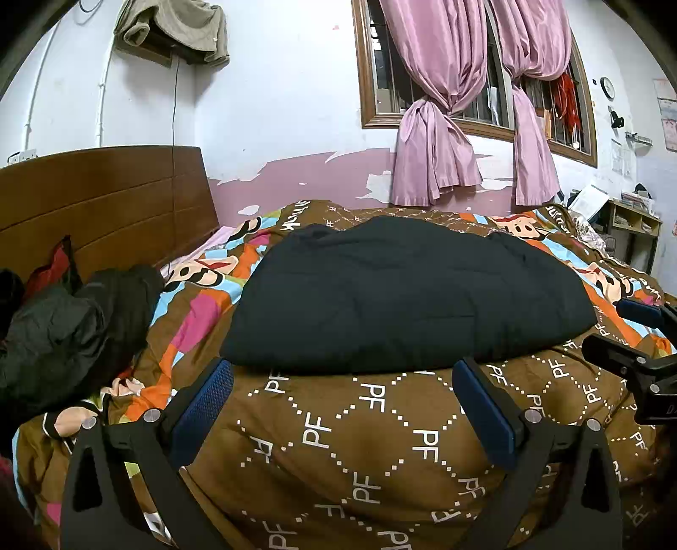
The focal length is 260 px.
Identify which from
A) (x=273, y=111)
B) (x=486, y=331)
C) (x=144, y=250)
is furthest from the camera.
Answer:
(x=273, y=111)

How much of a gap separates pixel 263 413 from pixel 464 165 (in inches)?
52.95

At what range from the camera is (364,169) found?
1.216 meters

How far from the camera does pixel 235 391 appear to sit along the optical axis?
24.9 cm

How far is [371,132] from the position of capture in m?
1.133

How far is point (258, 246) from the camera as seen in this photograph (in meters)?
0.852

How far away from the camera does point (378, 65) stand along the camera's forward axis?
101.3 centimetres

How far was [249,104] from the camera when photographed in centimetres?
105.5

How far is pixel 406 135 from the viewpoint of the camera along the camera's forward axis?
42.42 inches

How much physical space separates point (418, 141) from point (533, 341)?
114.0cm

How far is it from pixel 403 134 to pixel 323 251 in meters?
1.076

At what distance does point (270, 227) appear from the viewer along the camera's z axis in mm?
991

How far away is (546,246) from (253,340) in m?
1.154

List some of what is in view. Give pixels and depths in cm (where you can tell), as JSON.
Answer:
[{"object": "wooden headboard", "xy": [106, 199]}, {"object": "brown patterned bedspread", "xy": [360, 444], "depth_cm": 20.6}, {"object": "large black padded garment", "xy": [406, 292], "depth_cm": 25.9}]

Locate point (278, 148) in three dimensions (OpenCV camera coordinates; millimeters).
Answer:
(-318, -703, 1172)

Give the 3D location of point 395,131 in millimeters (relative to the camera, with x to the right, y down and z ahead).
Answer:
(278, -780, 1127)

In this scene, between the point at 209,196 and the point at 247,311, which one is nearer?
the point at 247,311

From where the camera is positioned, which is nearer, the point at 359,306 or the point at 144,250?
the point at 359,306
